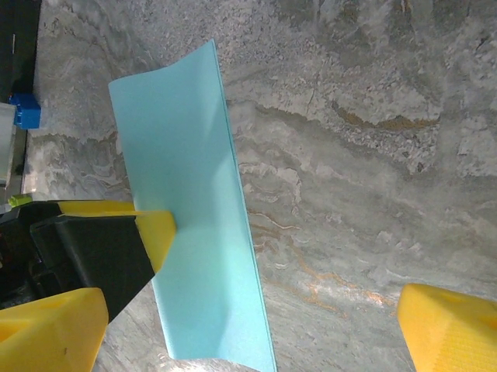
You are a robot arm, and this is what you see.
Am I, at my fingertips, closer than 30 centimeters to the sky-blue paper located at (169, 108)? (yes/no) yes
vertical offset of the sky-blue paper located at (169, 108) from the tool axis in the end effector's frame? up: 3.3 centimeters
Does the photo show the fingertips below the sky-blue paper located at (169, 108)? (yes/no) yes
